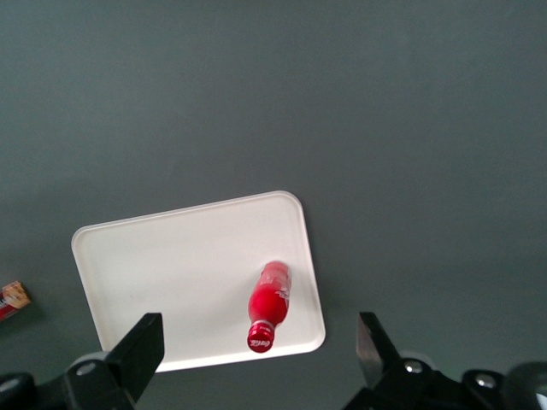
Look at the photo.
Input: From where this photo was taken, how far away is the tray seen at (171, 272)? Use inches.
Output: Roughly 20.8 in from the viewpoint.
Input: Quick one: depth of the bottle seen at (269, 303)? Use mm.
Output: That's 379 mm.
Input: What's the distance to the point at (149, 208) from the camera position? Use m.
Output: Somewhere near 0.514 m.
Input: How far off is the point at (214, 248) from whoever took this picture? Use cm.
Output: The camera is 51.8 cm from the point at (214, 248).
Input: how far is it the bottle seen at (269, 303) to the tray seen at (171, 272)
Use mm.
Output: Somewhere around 220 mm.
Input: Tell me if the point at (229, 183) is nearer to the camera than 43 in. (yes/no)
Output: Yes
